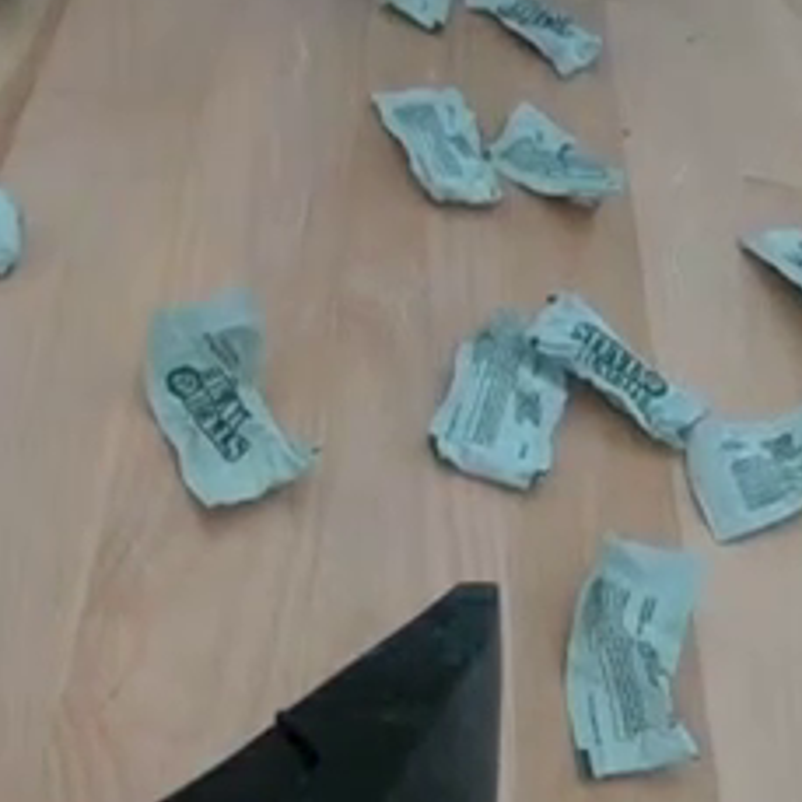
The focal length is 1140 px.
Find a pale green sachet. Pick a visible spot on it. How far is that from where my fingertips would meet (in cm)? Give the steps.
Where the fingertips would meet: at (663, 629), depth ~ 10.9 cm
Pale green sachet: at (635, 600), depth ~ 27.0 cm
Forward = object depth - fingertip depth = 27.0 - 10.9 = 16.1 cm
Right of the fingertips ~ 0.9 cm
Down from the fingertips ~ 2.1 cm
Total distance = sqrt(forward**2 + right**2 + down**2) = sqrt(16.1**2 + 0.9**2 + 2.1**2) = 16.3 cm
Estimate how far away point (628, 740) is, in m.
0.253
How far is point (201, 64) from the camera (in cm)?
35.4
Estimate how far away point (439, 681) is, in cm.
8.2
